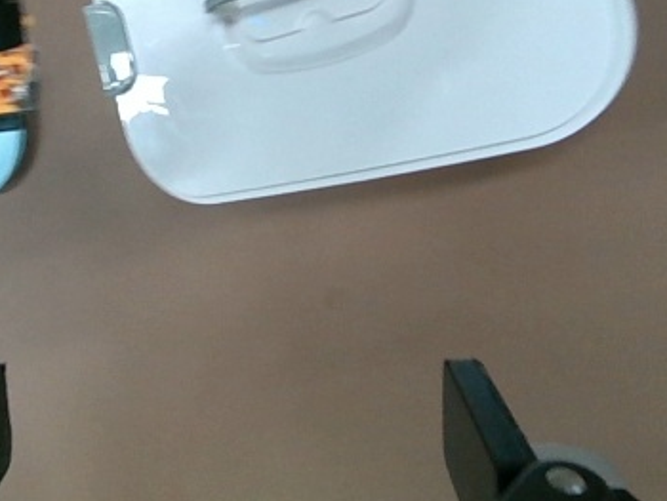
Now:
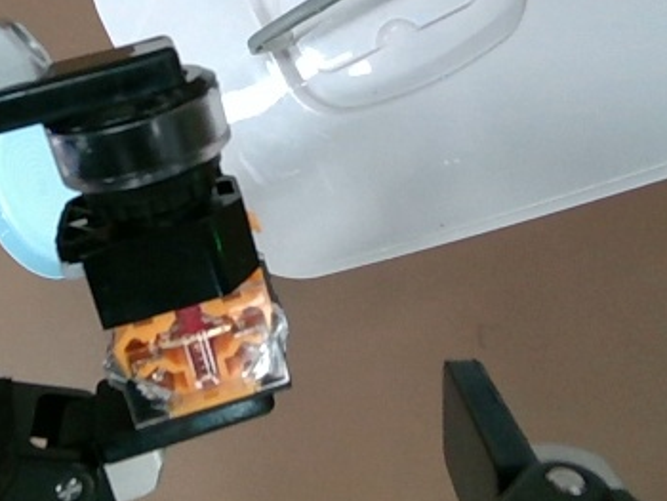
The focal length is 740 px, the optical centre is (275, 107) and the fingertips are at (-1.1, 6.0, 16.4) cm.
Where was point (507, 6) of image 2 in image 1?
[397, 16]
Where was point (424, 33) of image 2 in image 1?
[335, 24]
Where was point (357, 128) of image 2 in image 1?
[269, 88]
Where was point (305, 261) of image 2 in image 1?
[206, 189]
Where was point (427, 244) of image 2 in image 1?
[299, 187]
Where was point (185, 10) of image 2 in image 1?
out of view
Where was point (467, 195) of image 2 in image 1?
[335, 152]
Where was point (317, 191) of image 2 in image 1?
[228, 133]
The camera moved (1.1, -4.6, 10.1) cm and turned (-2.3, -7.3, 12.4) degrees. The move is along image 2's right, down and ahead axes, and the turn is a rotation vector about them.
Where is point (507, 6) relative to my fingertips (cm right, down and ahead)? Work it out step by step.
Match in image 1: (397, 16)
Lens distortion: small
Corrected for the turn = (397, 16) rotated by (2.3, 7.3, -12.4) degrees = (470, -53)
Disparity in y = -53 - 6 = -59 px
Pixels from centre = -53 - 107 = -160 px
Depth = (focal length × move down - pixels from centre × move ahead) / disparity = (740 × (-4.6) - (-160) × 10.1) / (-59) = (-3404 - (-1616)) / (-59) = -1788 / (-59) = 30.3 cm
Right of the camera = (x - centre x) × depth / focal length = (507 - 275) × 30.3 / 740 = 9.5 cm
Down from the camera = (y - centre y) × depth / focal length = (6 - 107) × 30.3 / 740 = -4.1 cm
From the fingertips = (right, down, depth) - fingertips = (9.5, -4.1, 30.3) - (-1.1, 6.0, 16.4) = (10.6, -10.1, 13.9) cm
Between the fingers? no
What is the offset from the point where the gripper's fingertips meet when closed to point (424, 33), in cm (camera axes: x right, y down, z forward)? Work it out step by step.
Match in image 1: (335, 24)
Lens distortion: small
Corrected for the turn = (335, 24) rotated by (2.3, 7.3, -12.4) degrees = (408, -29)
Disparity in y = -29 - 33 = -62 px
Pixels from centre = -29 - 107 = -136 px
Depth = (focal length × move down - pixels from centre × move ahead) / disparity = (740 × (-4.6) - (-136) × 10.1) / (-62) = (-3404 - (-1373.6)) / (-62) = -2030.4 / (-62) = 32.7 cm
Right of the camera = (x - centre x) × depth / focal length = (424 - 275) × 32.7 / 740 = 6.6 cm
Down from the camera = (y - centre y) × depth / focal length = (33 - 107) × 32.7 / 740 = -3.3 cm
From the fingertips = (right, down, depth) - fingertips = (6.6, -3.3, 32.7) - (-1.1, 6.0, 16.4) = (7.7, -9.3, 16.3) cm
Between the fingers? no
